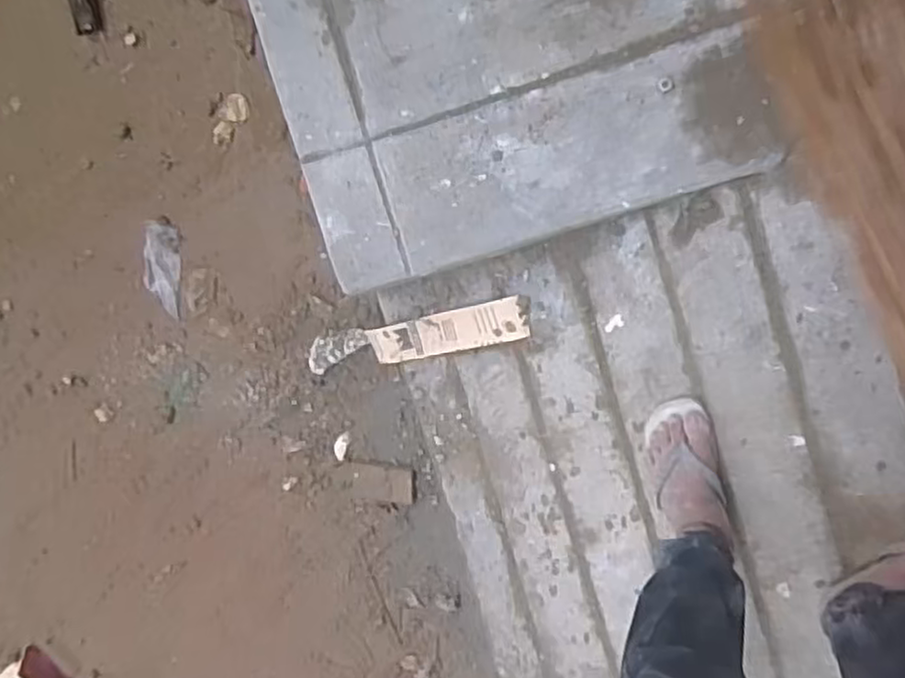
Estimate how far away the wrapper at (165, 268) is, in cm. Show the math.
Edges: (164, 217), (164, 310)
Real size ≈ 17.7 cm
Size in the image = 310 - 217 = 93 px
Focal length ≈ 720 px
Distance from the camera = focal length · real size / size in the image = 720 · 17.7 / 93 = 137.0 cm
